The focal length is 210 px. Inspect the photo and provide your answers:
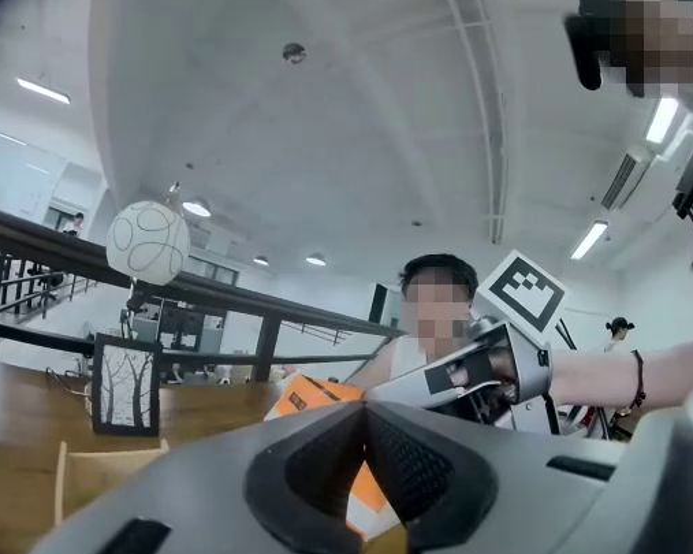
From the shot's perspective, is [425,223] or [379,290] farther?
[379,290]

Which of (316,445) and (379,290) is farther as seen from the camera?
(379,290)

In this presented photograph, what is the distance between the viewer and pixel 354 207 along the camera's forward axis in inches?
158.98

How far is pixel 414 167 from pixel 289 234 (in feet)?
11.743

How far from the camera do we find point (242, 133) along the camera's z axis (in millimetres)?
2727

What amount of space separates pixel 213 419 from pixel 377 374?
1.649ft

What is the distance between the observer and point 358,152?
2.867 metres

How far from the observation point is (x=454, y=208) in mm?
3408

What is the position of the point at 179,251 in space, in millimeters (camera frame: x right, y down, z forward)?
(-249, -44, 269)

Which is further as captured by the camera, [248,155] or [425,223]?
[425,223]

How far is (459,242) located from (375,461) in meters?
4.989

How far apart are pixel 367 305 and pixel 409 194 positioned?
3591mm

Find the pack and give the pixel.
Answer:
(317, 396)

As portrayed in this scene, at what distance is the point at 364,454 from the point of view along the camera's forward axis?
8.9 cm

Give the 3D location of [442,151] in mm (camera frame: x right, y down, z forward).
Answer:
(1269, -1766, 2480)

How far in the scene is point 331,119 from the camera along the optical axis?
2.433 m

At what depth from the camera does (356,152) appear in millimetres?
2876

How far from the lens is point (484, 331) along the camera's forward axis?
129 millimetres
